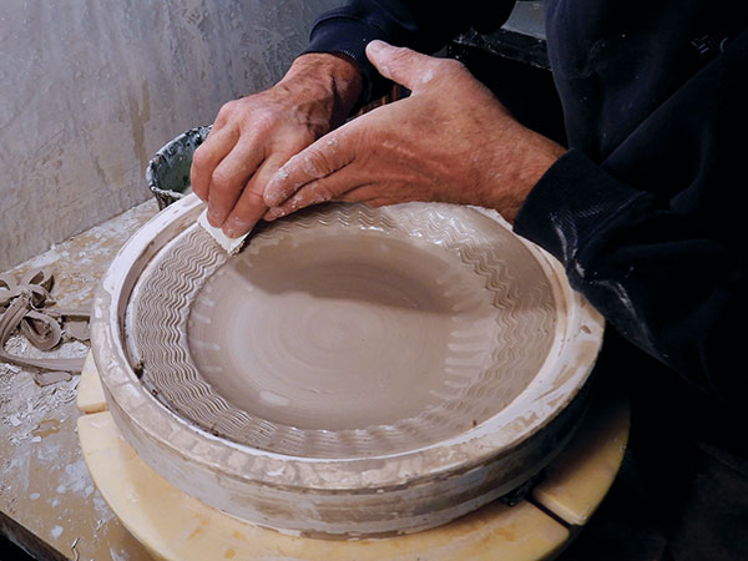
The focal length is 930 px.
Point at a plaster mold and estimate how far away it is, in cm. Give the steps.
Pixel: (343, 364)
Endpoints: (96, 357), (590, 368)
Size in the image = sqrt((590 - 96)^2 + (368 - 357)^2) = 494 px
Real size: about 36.5 cm
Depth = focal length * real size / size in the image = 930 * 36.5 / 494 = 68.7 cm
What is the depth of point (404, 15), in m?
0.848
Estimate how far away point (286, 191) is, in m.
0.687
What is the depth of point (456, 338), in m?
0.722
